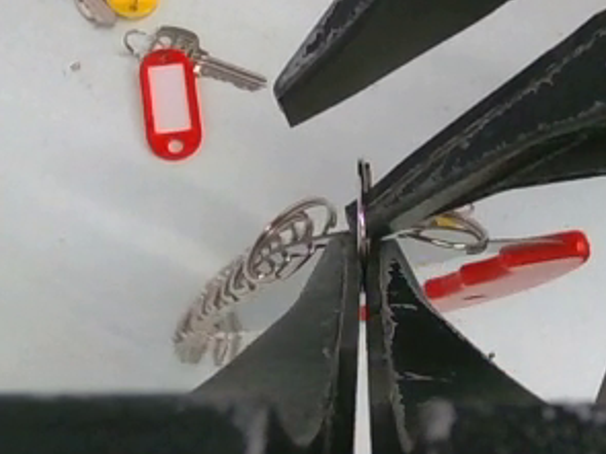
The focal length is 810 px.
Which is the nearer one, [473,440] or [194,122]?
[473,440]

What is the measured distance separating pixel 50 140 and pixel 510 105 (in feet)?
0.82

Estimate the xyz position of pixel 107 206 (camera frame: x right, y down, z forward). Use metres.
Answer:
(-0.075, -0.008, 0.319)

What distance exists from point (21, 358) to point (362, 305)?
21.9cm

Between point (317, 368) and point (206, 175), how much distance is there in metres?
0.24

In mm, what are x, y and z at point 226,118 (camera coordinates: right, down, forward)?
(-31, -45, 333)

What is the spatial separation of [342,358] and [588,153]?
0.227ft

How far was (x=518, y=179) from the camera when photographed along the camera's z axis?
0.14m

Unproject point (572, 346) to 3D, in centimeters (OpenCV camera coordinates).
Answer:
(10.7, 4.7, 31.5)

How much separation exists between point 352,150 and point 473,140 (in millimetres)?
214

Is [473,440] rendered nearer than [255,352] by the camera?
Yes

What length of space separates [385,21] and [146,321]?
0.20 m

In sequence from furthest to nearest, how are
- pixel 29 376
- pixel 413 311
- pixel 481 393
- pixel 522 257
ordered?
pixel 29 376
pixel 522 257
pixel 413 311
pixel 481 393

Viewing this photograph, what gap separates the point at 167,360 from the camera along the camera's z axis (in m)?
0.30

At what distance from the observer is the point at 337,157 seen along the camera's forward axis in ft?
1.08

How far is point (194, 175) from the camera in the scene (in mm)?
325

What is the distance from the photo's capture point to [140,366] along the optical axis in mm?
302

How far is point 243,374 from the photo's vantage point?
0.09 meters

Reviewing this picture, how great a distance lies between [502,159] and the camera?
0.12 meters

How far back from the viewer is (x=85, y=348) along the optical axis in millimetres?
304

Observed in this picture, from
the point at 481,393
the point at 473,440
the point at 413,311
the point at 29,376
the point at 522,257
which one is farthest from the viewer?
the point at 29,376

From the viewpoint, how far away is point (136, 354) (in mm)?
304

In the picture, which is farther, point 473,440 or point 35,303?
point 35,303
